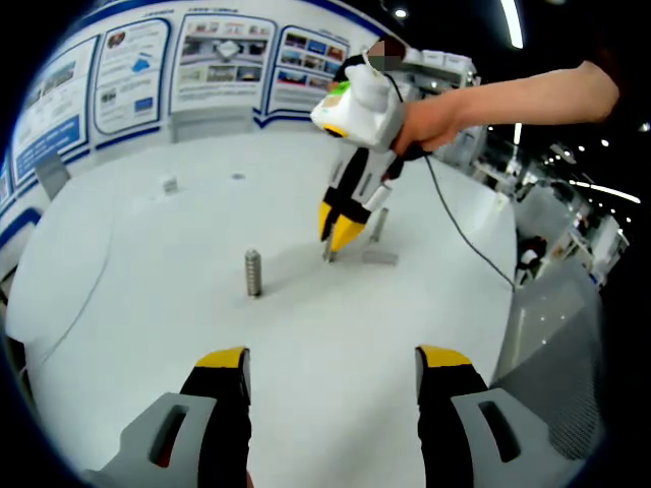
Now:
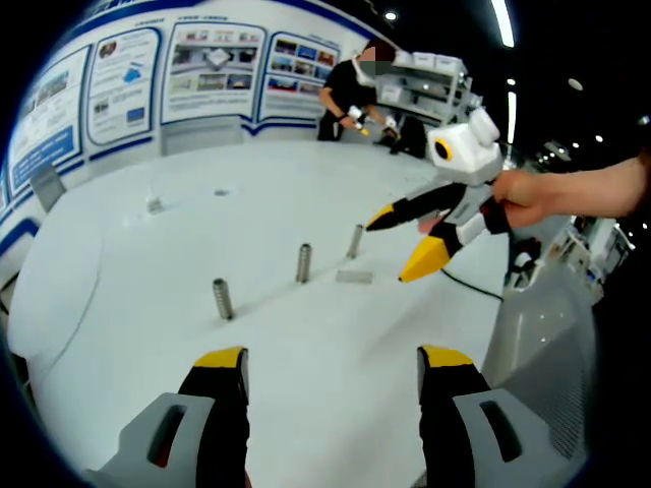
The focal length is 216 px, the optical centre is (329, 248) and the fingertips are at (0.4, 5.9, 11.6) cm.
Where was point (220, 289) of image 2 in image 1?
[253, 261]
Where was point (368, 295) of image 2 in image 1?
[394, 276]
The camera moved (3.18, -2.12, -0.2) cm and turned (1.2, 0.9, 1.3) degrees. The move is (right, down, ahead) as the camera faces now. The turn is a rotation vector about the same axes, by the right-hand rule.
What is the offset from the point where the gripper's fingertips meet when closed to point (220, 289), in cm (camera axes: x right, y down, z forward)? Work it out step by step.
In image 1: (253, 261)
Lens distortion: too large to triangulate
Depth ≈ 18.6 cm
Right of the camera ≈ -10.5 cm
Down from the camera ≈ 3.9 cm
From the fingertips = (right, down, depth) − fingertips = (-10.5, 3.9, 18.6) − (0.4, 5.9, 11.6) = (-10.9, -2.0, 7.0) cm
If I closed now, would that point be between the fingertips? no
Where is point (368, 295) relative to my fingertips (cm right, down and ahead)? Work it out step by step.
In image 1: (394, 276)
Lens distortion: too large to triangulate
Depth ≈ 28.9 cm
Right of the camera = (x − centre x) × depth / focal length = (368 − 329) × 28.9 / 216 = 5.2 cm
Down from the camera = (y − centre y) × depth / focal length = (295 − 248) × 28.9 / 216 = 6.3 cm
From the fingertips = (right, down, depth) − fingertips = (5.2, 6.3, 28.9) − (0.4, 5.9, 11.6) = (4.8, 0.4, 17.3) cm
If I closed now, would that point be between the fingertips? no
